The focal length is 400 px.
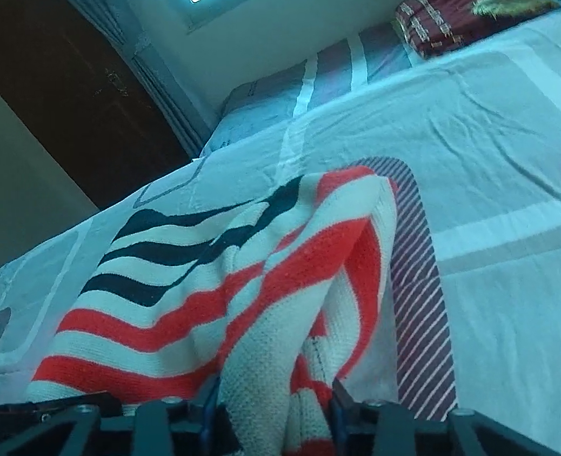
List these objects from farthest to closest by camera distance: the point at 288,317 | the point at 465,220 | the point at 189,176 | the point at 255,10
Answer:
the point at 255,10
the point at 189,176
the point at 465,220
the point at 288,317

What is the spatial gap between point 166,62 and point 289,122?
1.618 metres

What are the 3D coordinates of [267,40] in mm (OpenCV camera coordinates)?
(-58, -874, 1722)

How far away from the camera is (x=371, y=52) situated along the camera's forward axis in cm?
140.5

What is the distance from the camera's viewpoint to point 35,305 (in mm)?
465

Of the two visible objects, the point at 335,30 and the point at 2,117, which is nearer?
the point at 335,30

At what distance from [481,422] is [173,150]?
7.300 ft

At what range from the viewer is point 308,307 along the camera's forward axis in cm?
12.0

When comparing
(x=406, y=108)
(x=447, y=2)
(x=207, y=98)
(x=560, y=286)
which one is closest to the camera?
(x=560, y=286)

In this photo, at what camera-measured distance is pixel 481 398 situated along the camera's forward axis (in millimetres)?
130

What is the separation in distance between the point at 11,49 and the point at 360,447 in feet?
8.432

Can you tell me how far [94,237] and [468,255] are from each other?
0.465 meters

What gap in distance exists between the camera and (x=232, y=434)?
0.323 feet

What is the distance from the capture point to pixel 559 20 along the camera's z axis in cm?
28.8

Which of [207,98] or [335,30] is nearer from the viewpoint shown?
[335,30]

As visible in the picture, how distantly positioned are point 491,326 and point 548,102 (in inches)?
7.24

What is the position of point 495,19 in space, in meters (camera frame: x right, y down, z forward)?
(0.582, -0.603, 0.895)

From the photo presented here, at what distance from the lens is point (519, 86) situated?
25.8 cm

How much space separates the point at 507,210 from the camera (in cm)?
18.9

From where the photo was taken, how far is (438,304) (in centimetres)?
17.3

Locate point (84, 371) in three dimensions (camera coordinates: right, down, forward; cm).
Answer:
(-9.4, 6.5, 16.6)

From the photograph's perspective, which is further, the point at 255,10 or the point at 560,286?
the point at 255,10

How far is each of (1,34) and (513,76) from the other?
2509mm
